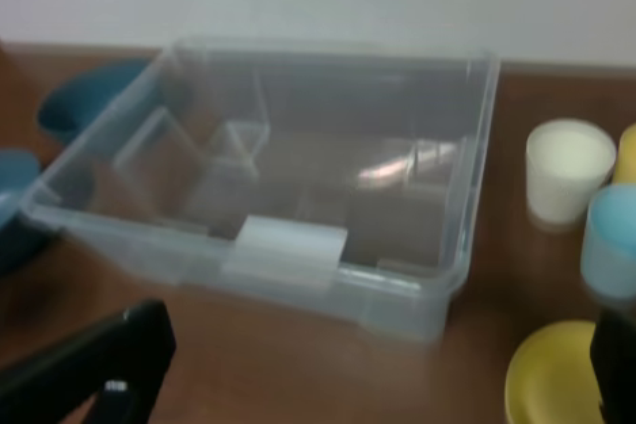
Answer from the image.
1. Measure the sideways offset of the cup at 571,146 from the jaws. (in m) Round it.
0.19 m right
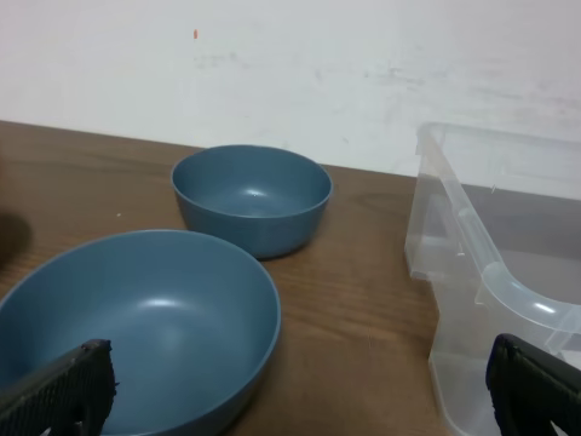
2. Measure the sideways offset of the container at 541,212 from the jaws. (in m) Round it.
0.27 m right
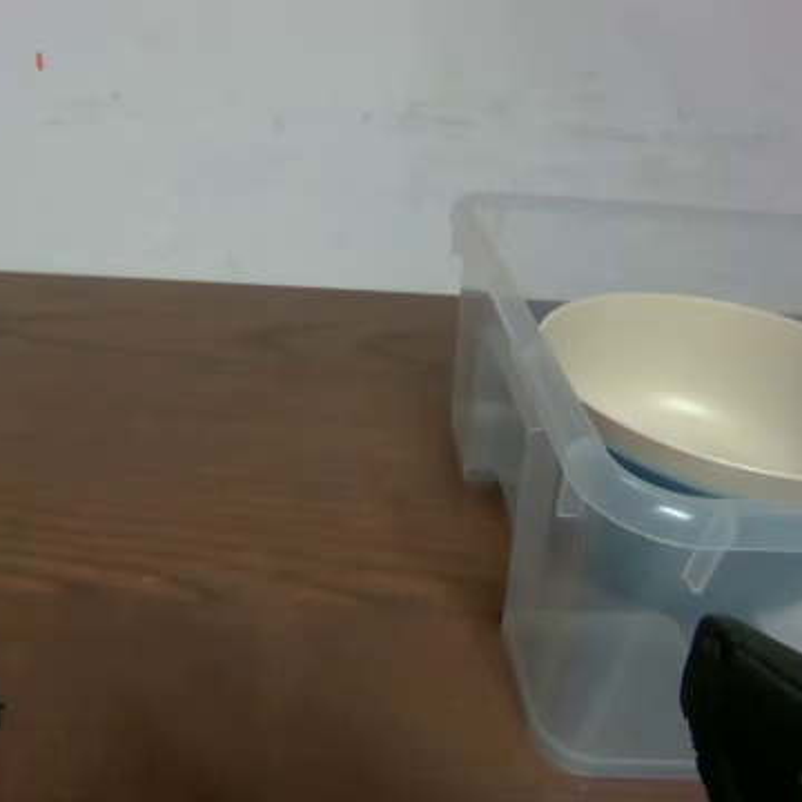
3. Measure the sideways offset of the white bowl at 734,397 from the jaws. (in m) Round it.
0.21 m right
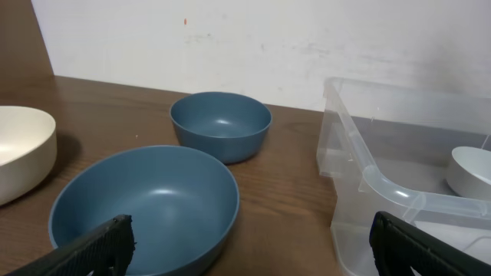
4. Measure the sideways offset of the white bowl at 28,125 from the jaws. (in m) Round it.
0.31 m left
